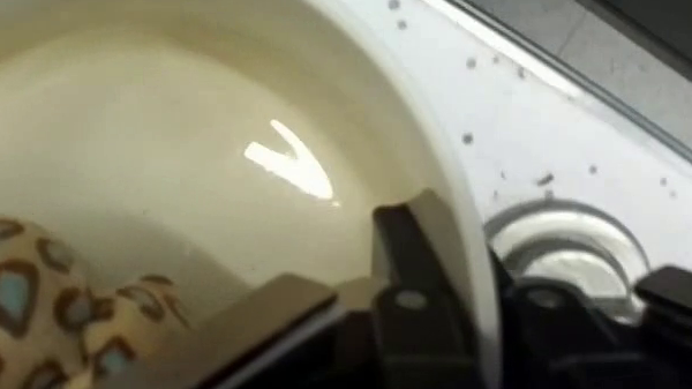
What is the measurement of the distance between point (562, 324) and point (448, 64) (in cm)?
9.3

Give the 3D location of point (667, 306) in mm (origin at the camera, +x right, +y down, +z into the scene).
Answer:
(46, 16, 126)

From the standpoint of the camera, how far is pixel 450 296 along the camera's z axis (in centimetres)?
13.5

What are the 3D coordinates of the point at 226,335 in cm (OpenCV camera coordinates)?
(-1.7, 1.9, 11.7)

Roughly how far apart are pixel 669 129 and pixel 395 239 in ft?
2.298

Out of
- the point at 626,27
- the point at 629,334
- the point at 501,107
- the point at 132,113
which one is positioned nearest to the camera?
the point at 629,334

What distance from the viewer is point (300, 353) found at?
115 mm

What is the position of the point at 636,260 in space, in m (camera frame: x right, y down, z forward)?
(0.071, 0.016, 0.214)

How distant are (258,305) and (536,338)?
40mm

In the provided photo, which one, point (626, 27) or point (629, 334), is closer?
point (629, 334)

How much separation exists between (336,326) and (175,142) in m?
0.063

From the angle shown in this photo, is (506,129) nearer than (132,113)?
No

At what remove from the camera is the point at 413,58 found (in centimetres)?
20.1

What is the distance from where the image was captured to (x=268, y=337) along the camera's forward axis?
115 millimetres

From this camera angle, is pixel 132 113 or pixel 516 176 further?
pixel 516 176

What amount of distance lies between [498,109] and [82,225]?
10.1 cm

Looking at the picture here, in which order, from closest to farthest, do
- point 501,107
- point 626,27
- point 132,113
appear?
point 132,113 < point 501,107 < point 626,27

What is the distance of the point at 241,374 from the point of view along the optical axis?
10.7cm

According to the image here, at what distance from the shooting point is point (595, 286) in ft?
0.684

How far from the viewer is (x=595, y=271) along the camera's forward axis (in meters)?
0.208

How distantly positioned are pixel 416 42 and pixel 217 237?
68 mm

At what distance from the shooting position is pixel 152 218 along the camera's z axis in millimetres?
172

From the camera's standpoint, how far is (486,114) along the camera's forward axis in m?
0.206
